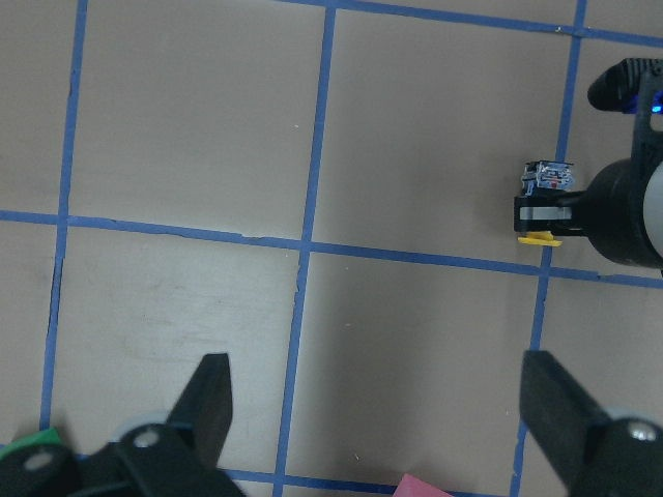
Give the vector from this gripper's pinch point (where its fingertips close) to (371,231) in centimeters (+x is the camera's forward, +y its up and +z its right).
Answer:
(31.7, 5.4, 1.9)

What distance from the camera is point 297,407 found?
483 millimetres

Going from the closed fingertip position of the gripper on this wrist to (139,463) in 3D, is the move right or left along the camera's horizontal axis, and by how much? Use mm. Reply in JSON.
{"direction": "left", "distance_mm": 49}

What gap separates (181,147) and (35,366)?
261 millimetres

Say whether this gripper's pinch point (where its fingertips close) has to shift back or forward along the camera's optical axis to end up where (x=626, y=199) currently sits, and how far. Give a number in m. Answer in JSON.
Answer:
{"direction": "forward", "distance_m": 0.128}

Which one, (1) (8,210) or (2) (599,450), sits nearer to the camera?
(2) (599,450)

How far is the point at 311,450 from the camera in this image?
19.08 inches

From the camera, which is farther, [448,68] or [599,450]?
[448,68]

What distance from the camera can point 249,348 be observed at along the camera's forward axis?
0.479 m

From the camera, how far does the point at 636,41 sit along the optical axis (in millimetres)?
471

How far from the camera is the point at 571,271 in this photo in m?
0.480

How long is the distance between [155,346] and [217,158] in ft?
0.638

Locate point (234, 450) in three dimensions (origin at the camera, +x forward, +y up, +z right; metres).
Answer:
(0.484, -0.205, -0.105)

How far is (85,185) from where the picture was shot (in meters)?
0.470

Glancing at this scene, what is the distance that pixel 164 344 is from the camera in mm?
478

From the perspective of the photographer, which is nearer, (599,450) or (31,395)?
(599,450)

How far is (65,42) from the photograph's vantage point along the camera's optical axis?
46.3 centimetres

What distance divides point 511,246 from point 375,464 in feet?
0.840

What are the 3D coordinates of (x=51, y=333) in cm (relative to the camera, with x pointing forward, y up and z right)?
(47.6, -8.6, -28.5)

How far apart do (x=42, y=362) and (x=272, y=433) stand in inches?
9.37

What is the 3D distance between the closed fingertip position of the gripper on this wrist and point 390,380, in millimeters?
339

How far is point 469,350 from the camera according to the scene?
48.2 cm

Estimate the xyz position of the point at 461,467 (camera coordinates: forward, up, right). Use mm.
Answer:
(487, -223, 122)

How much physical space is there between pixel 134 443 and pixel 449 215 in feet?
1.358

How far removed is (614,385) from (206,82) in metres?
0.503
